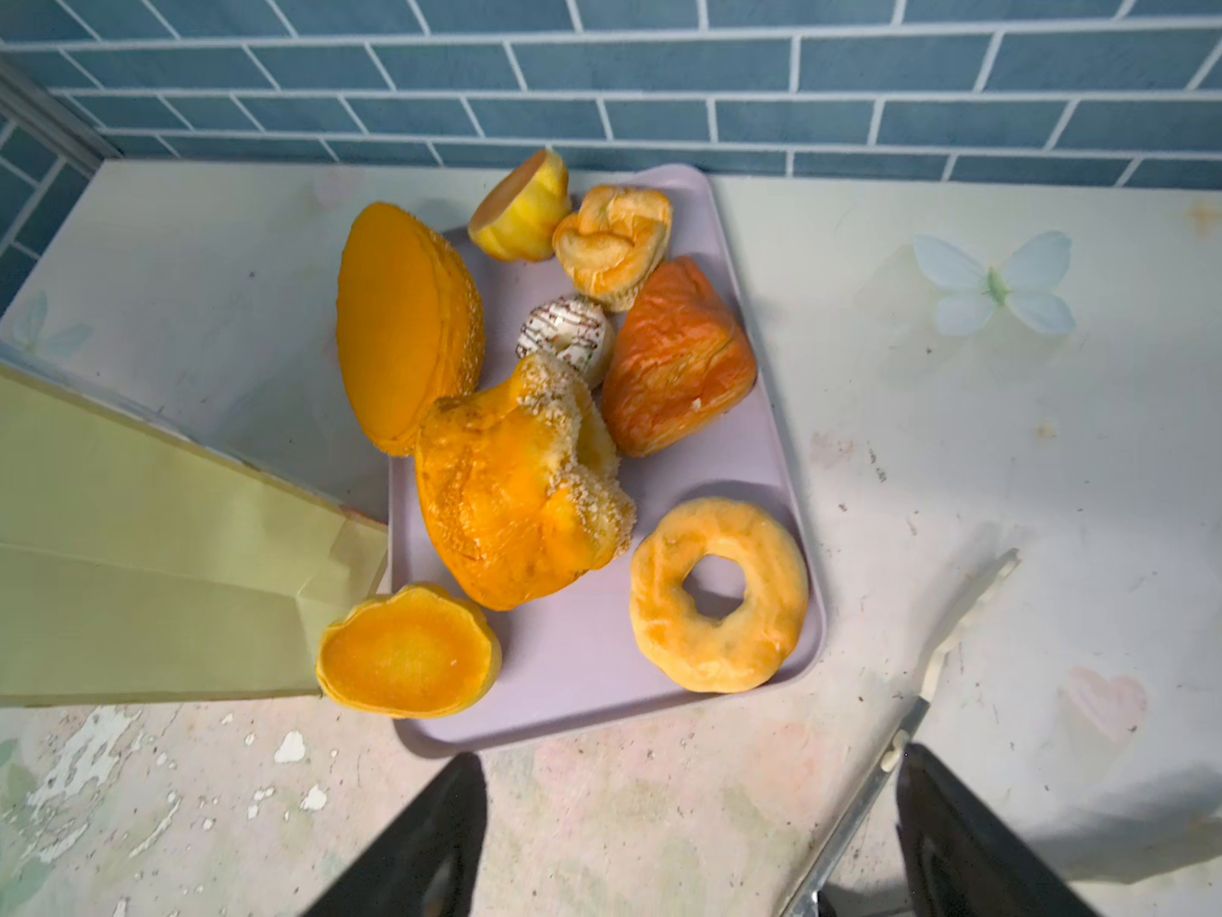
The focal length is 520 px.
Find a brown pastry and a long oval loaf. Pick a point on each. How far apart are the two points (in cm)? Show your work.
Brown pastry: at (674, 358), depth ≈ 33.0 cm
Long oval loaf: at (404, 325), depth ≈ 34.5 cm
Difference in the image plane ≈ 18.3 cm
Depth difference = 34.5 − 33.0 = 1.5 cm
Total distance = √(difference in the image plane² + depth difference²) = √(18.3² + 1.5²) = 18.4 cm
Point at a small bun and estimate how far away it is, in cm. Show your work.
Pixel: (522, 207)
Opposite edges: (493, 258), (566, 169)
Apparent span = √((566 − 493)² + (258 − 169)²) = 115 px
True span ≈ 8.2 cm
Depth = focal length × true span ÷ apparent span = 520 × 8.2 ÷ 115 = 37.1 cm
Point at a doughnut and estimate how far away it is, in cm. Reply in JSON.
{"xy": [717, 594], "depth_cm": 31.9}
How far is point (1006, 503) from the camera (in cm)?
31.8
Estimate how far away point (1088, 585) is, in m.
0.297
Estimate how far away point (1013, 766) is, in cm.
27.5
